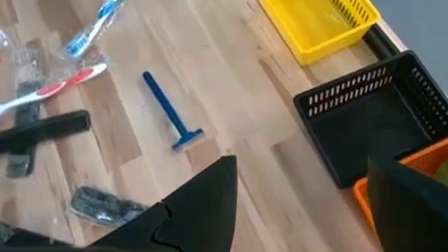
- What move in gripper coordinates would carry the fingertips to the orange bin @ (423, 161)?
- Right: 145 millimetres, down: 133 millimetres and forward: 238 millimetres
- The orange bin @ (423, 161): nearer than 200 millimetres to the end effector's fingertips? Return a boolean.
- False
